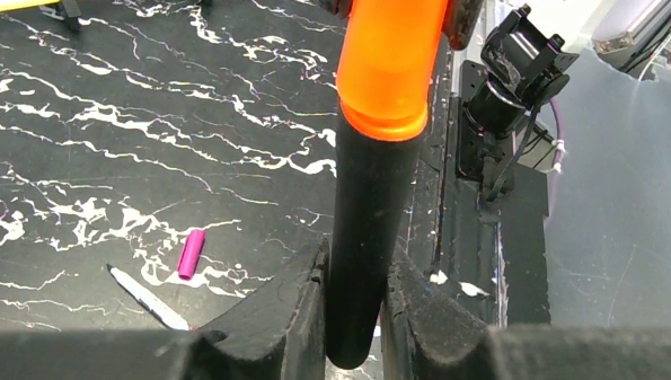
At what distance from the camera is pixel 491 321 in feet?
1.46

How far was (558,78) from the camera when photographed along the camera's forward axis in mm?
475

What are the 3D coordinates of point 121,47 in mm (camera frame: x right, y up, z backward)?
(-220, 146, -509)

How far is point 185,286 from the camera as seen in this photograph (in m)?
0.39

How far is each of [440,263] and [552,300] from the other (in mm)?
120

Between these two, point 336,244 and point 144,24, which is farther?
point 144,24

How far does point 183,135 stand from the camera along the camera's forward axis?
1.542ft

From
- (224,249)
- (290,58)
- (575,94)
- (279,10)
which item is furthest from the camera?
(575,94)

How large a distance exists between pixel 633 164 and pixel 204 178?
548 mm

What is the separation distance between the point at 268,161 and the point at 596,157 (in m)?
0.43

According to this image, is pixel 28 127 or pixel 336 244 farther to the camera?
pixel 28 127

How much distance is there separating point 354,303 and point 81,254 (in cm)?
33.7

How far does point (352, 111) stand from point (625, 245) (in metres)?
0.57

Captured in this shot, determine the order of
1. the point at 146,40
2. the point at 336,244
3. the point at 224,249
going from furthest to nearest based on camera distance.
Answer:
the point at 146,40
the point at 224,249
the point at 336,244

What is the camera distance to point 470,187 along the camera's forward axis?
53.0 cm

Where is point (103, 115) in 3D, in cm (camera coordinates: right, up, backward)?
(-21.4, 6.9, -46.0)

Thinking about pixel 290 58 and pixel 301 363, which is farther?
pixel 290 58

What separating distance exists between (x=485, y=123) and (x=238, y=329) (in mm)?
523

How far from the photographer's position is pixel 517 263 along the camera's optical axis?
48.5cm

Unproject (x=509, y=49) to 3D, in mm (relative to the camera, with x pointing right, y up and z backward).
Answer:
(176, 142, -481)

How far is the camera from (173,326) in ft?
1.21

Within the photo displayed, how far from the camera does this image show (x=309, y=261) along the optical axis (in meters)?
0.12

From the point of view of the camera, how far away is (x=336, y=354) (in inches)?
5.06
